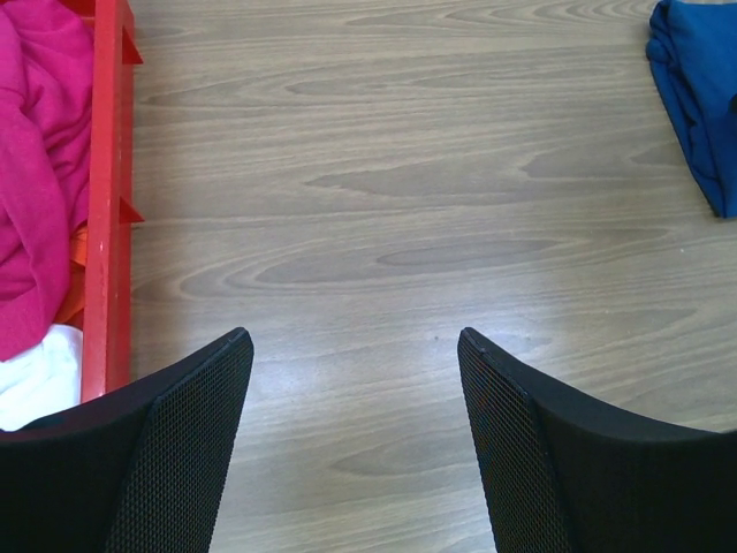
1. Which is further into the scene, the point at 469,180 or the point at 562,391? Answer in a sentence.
The point at 469,180 is the farther one.
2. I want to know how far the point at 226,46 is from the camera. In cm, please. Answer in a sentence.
I'd estimate 40.1 centimeters.
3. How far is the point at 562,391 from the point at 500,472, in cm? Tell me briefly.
About 2.8 centimeters.
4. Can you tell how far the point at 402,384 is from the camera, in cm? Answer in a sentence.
Its depth is about 33.7 centimeters.
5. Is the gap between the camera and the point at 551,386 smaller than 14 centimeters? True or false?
true
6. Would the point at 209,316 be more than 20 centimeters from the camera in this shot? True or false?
true
